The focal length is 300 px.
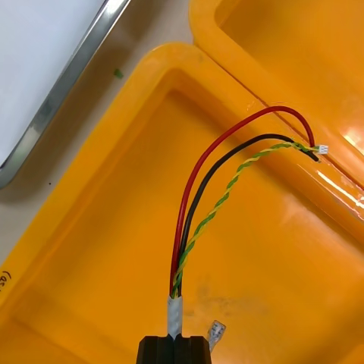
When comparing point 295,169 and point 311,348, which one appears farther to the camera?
point 311,348

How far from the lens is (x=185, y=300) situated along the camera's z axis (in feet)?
0.919

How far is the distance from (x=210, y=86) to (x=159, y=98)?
0.070 metres

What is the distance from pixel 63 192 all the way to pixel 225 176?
0.132 meters

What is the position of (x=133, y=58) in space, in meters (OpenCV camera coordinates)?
(-0.039, -0.098, 0.243)

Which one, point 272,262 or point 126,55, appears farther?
point 272,262

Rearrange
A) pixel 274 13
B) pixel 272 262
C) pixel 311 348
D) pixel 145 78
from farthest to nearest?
pixel 311 348 > pixel 272 262 > pixel 274 13 > pixel 145 78

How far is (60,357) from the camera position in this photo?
0.908 feet

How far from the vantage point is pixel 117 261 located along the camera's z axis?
0.271m

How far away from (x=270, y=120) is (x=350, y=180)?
0.068 metres

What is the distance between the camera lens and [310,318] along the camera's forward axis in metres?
0.289

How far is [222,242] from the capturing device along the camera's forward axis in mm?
271

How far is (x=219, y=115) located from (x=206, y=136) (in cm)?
3.5

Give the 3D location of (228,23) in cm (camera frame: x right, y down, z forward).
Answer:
(3.6, -12.2, 23.8)

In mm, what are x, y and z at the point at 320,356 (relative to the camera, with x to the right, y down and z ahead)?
(144, 180, 298)

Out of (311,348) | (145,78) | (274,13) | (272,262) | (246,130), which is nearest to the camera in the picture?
(145,78)

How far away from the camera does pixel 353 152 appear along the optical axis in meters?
0.197

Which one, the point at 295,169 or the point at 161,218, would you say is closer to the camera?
the point at 295,169

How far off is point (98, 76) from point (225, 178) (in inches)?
5.27

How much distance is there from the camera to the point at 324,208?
255 millimetres

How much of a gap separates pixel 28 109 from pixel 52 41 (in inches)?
2.22

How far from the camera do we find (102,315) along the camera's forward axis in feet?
0.920

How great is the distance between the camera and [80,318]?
0.280 meters
